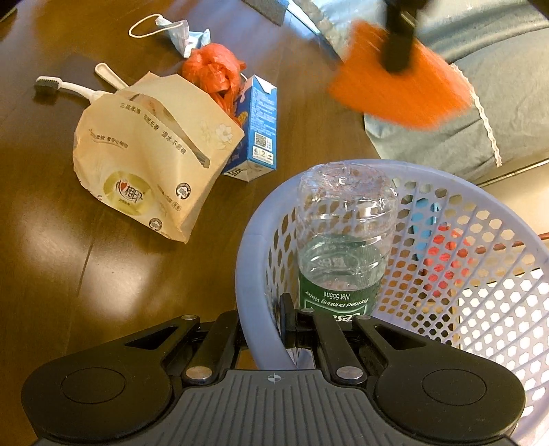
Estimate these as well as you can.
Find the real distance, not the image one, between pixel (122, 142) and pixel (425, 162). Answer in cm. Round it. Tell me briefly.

Between pixel (122, 142) and pixel (425, 162), the distance is 84 cm.

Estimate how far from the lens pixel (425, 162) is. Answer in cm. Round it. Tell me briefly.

Pixel (425, 162) is at a depth of 72 cm.

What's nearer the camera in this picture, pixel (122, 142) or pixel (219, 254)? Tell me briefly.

Measured from the camera, the closer of pixel (122, 142) and pixel (219, 254) is pixel (122, 142).

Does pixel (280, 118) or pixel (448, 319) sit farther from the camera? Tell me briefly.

Ranking pixel (280, 118) and pixel (448, 319) by depth, the farther comes out as pixel (280, 118).

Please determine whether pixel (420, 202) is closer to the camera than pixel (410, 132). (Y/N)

Y.

